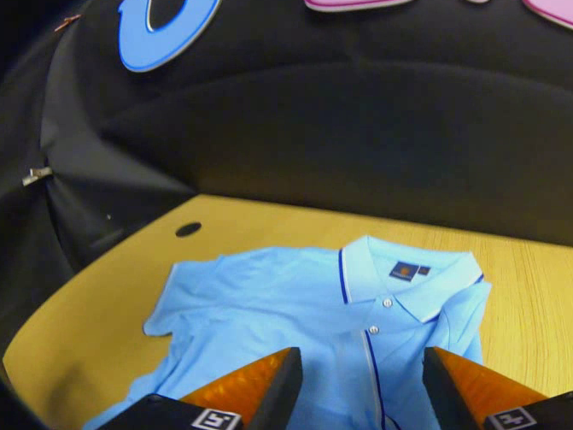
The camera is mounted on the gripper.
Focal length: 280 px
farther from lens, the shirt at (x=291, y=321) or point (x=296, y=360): The shirt at (x=291, y=321).
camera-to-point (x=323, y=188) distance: 40.1 centimeters.
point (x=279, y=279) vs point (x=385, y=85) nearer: Point (x=385, y=85).
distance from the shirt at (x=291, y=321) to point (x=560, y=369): 26.7 centimeters.
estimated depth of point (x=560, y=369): 10.3 centimeters.
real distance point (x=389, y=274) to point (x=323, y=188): 17.6 centimeters.
